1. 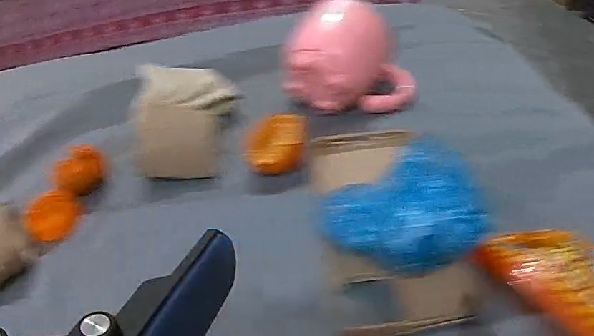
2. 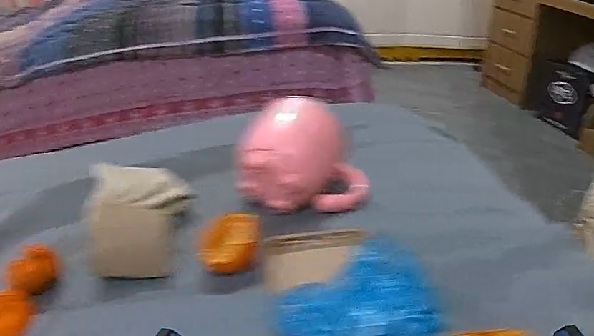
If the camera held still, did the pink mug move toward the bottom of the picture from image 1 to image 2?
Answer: Yes
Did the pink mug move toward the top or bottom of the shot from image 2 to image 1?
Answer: Top
